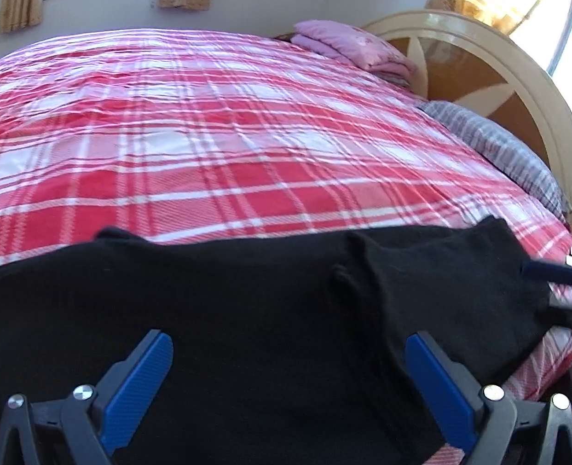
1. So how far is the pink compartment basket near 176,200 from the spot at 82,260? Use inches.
There isn't a pink compartment basket in this view.
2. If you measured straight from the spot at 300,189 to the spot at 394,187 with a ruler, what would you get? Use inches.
Straight-line distance, the spot at 300,189 to the spot at 394,187: 4.3 inches.
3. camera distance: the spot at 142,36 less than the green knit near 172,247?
I don't see a green knit.
